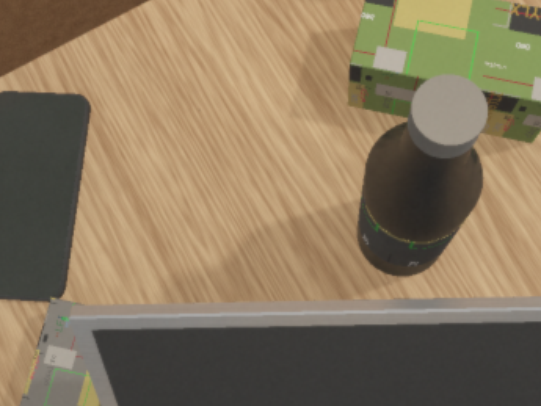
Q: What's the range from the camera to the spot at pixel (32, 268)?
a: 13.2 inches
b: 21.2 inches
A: b
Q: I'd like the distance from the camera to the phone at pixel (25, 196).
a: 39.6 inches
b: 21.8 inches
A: b
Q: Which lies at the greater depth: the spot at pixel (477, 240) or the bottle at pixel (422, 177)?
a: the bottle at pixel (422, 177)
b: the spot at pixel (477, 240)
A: b
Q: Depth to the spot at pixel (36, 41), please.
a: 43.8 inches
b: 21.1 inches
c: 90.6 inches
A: a
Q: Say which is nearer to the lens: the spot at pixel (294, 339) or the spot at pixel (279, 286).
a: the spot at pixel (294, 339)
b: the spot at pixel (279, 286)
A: a
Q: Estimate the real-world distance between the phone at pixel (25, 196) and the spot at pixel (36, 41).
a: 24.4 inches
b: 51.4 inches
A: a
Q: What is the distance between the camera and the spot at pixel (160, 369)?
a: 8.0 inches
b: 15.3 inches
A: b
